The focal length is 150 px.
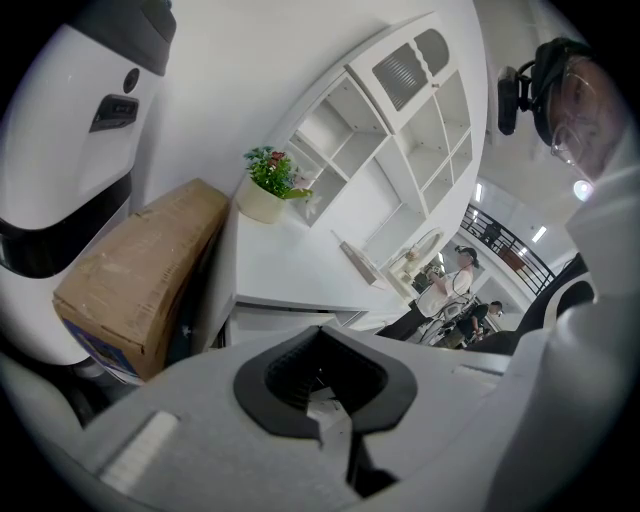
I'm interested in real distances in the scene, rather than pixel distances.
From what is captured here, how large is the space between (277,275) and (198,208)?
0.345 meters

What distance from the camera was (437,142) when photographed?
623mm

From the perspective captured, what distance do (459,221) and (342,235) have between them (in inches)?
92.82

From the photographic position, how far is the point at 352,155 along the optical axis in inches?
22.29

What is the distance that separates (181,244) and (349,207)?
0.874 meters

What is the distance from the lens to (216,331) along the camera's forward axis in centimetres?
24.0

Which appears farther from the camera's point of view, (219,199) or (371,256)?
(371,256)

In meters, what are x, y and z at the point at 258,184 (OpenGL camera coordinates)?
(-0.155, 0.173, -0.342)

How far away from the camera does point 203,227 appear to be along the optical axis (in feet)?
1.087

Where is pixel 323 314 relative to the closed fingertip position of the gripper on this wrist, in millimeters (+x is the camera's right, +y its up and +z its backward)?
(1, -146, -361)

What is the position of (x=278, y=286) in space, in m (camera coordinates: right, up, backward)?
(-0.071, -0.056, -0.245)

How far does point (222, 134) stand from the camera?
0.431 m

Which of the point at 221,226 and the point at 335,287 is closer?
the point at 335,287

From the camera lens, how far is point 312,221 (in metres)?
0.616

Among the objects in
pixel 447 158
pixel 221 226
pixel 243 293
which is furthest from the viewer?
pixel 447 158

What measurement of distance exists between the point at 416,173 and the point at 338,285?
2.811 ft

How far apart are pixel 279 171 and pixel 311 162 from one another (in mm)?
411

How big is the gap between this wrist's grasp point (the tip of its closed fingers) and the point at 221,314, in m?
0.212

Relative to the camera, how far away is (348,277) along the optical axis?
20.23 inches

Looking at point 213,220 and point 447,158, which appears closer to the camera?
point 213,220

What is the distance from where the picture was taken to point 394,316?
29.15 inches

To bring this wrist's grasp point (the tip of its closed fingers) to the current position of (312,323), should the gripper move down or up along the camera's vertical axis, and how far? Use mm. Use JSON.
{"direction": "down", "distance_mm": 152}

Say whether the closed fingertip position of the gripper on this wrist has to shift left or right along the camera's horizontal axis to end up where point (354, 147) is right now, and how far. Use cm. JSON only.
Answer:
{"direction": "right", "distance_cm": 13.9}

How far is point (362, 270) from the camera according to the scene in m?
0.654

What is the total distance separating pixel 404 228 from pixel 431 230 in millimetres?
987

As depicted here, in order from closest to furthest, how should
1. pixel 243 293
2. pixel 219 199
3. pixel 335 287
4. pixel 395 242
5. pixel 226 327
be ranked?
pixel 243 293 → pixel 226 327 → pixel 335 287 → pixel 219 199 → pixel 395 242

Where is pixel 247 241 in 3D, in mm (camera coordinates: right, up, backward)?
(-142, 23, -276)
